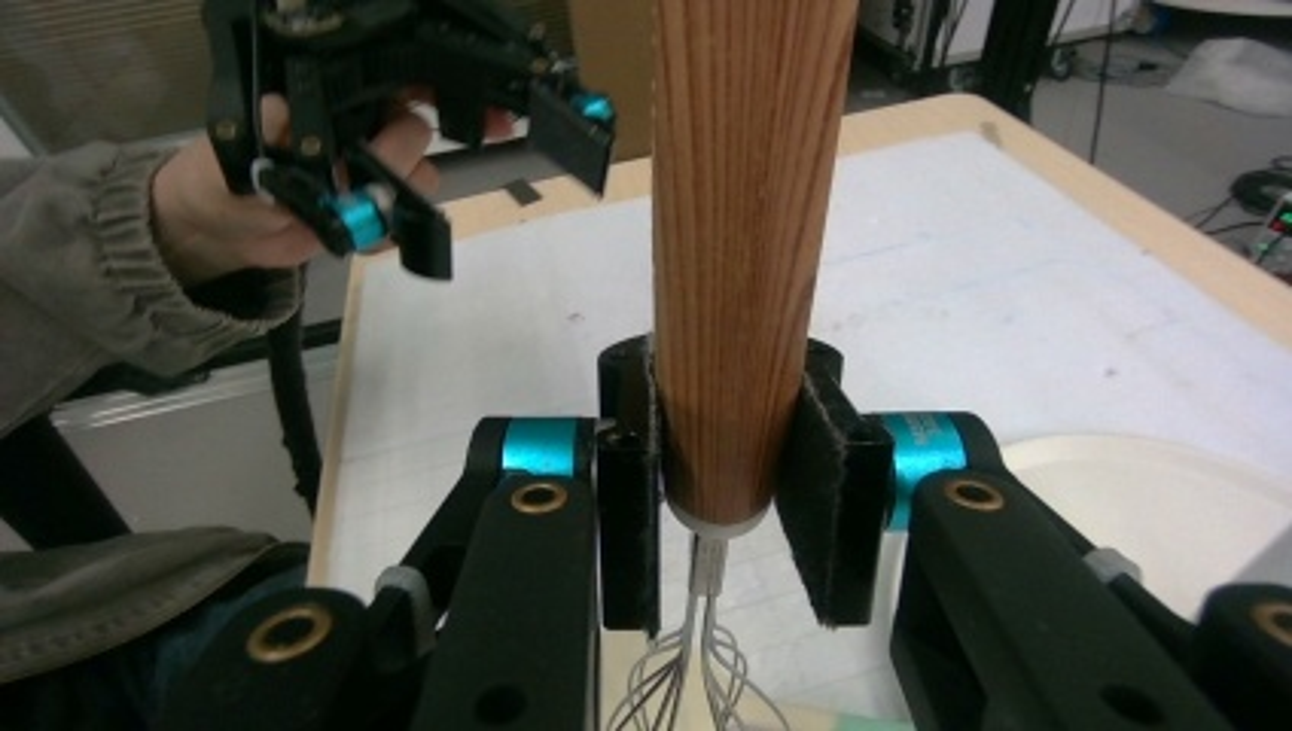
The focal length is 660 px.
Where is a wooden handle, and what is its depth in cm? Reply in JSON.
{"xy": [751, 53], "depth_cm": 6.5}
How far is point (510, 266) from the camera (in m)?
0.48
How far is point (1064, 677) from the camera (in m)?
0.05
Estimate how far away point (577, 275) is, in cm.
46.0
